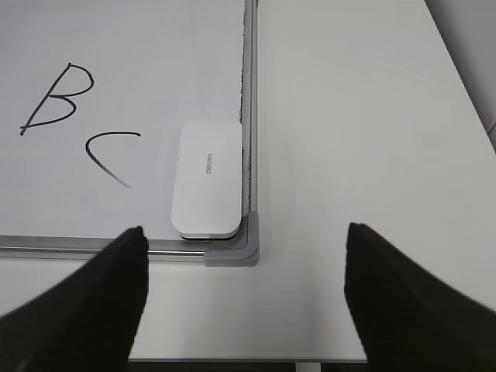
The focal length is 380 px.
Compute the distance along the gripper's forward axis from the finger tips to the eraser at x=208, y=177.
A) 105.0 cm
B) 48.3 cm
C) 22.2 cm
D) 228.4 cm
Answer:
C) 22.2 cm
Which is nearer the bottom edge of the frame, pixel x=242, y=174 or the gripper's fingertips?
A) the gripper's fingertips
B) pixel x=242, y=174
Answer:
A) the gripper's fingertips
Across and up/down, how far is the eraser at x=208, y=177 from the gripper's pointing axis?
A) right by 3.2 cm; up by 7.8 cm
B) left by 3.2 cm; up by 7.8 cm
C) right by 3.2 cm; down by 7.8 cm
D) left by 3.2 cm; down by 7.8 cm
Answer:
D) left by 3.2 cm; down by 7.8 cm
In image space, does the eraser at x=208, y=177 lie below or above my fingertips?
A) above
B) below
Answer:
A) above
